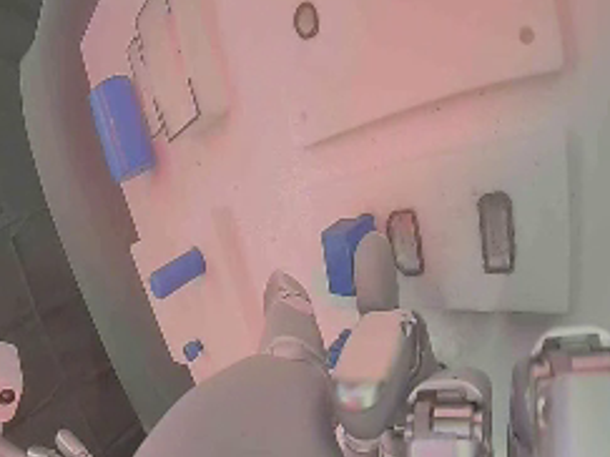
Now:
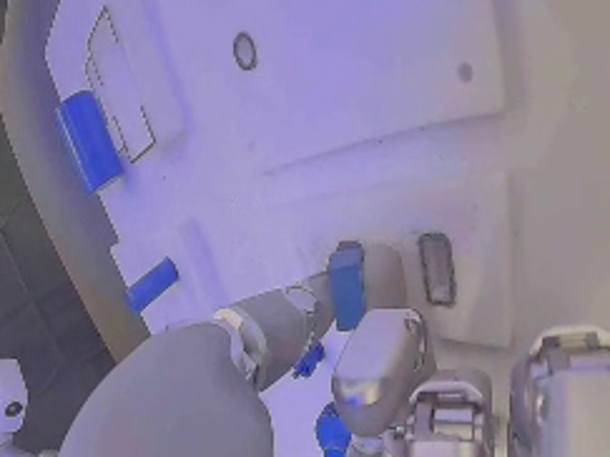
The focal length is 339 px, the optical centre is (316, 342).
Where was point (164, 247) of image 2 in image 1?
[192, 237]
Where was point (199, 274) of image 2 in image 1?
[228, 265]
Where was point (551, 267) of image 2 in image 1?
[605, 228]
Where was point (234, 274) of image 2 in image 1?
[266, 262]
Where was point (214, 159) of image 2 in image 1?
[258, 137]
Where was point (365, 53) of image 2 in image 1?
[430, 18]
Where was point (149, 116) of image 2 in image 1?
[195, 89]
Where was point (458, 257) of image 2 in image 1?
[518, 218]
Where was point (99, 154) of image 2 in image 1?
[130, 142]
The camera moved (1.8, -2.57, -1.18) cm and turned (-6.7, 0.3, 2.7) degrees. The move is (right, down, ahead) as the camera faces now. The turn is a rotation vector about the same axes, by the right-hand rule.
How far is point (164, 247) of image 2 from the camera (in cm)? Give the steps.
Same point in image 1: (192, 237)
Lens distortion: too large to triangulate
Depth ≈ 22.3 cm
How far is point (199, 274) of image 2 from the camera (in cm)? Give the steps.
Same point in image 1: (228, 265)
Lens distortion: too large to triangulate
Depth ≈ 21.5 cm
